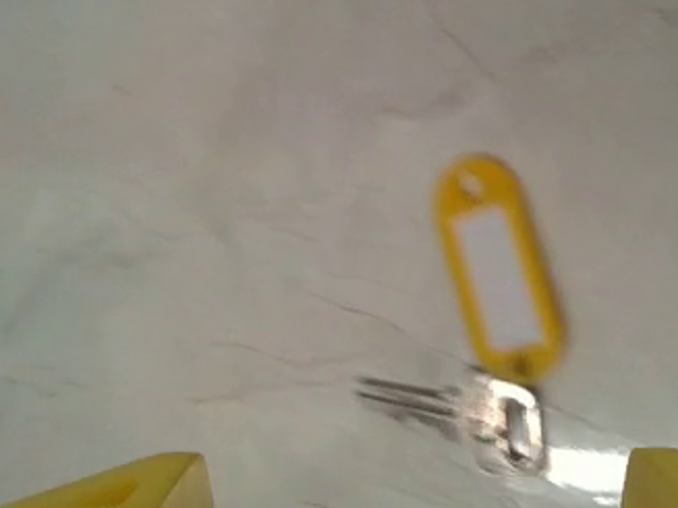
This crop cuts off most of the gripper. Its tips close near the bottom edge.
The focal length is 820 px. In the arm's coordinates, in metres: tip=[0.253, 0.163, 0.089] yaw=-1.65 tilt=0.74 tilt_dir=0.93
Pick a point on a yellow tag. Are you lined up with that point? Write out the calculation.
Yellow tag: at (498, 264)
Spot straight below the gripper: (664, 339)
Error right in the image ≈ -0.036 m
Error up in the image ≈ 0.011 m
Image right, in the arm's axes = (cos(yaw), sin(yaw)) = (cos(-1.65), sin(-1.65)) = (-0.079, -0.997)
Image up, in the arm's axes = (-sin(yaw), cos(yaw)) = (0.997, -0.079)
Move = error right · image right + error up · image up = -0.036 · (-0.079, -0.997) + 0.011 · (0.997, -0.079) = (0.014, 0.035) m
New position = tip + move = (0.253, 0.163) + (0.014, 0.035) = (0.267, 0.198) m
Distance to move = √(0.014² + 0.035²) = 0.038 m
Lined up (within 0.02 m)? 0.038 ≥ 0.02, so no
